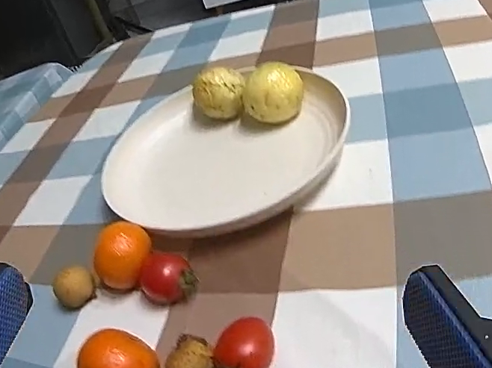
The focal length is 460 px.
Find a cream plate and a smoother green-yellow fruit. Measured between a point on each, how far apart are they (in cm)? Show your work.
Cream plate: at (191, 175), depth ≈ 36.0 cm
Smoother green-yellow fruit: at (274, 90), depth ≈ 35.2 cm
Gap in the image plane ≈ 9.2 cm
Depth gap = 36.0 − 35.2 = 0.8 cm
Distance = √(gap in the image plane² + depth gap²) = √(9.2² + 0.8²) = 9.2 cm
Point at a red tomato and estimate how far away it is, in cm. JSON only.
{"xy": [245, 346], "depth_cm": 19.9}
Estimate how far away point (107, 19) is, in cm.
229.8
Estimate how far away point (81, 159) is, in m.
0.454
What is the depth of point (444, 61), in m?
0.372
